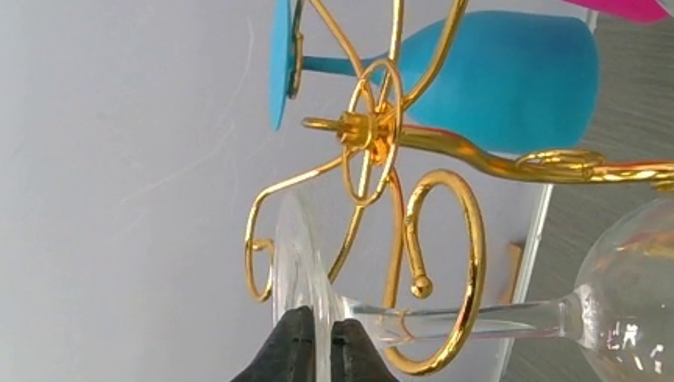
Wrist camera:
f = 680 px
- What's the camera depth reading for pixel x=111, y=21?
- approximately 576 millimeters
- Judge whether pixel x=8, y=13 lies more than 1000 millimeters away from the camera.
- no
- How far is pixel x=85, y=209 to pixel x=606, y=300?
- approximately 522 millimeters
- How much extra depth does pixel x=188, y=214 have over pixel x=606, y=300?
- approximately 462 millimeters
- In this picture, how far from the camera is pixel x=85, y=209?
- approximately 604 millimeters
